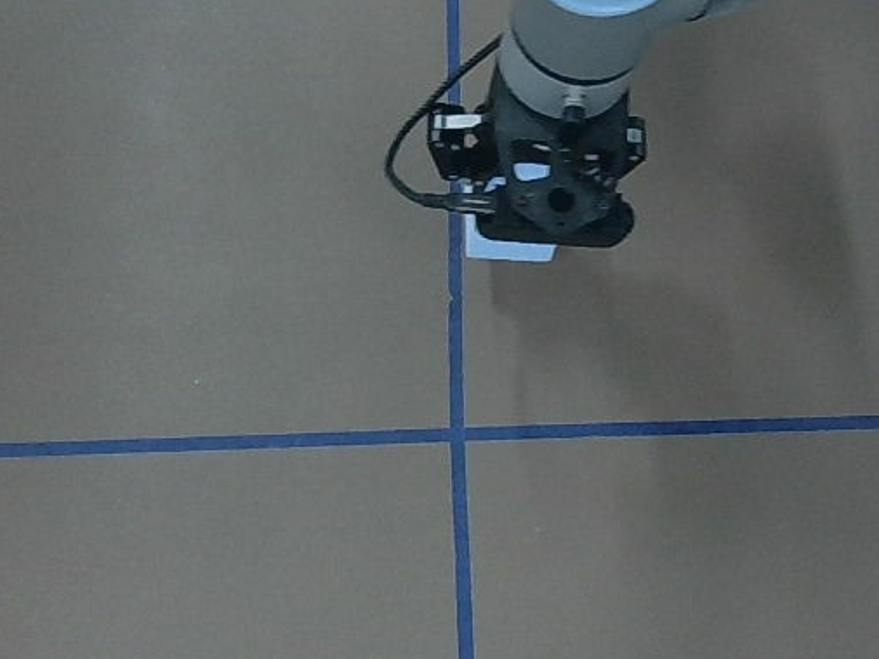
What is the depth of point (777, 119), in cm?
95.9
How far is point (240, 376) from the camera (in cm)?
84.4
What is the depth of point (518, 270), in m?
0.881
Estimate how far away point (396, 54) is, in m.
0.964
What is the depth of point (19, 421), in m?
0.823
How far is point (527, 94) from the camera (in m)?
0.646
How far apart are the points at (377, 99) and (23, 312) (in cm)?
30.6
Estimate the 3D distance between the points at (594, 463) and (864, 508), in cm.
18.8
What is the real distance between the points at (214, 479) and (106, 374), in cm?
11.2
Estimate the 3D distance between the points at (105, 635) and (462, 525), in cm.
23.9
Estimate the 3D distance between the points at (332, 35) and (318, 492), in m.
0.376
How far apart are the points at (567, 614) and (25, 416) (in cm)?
39.4
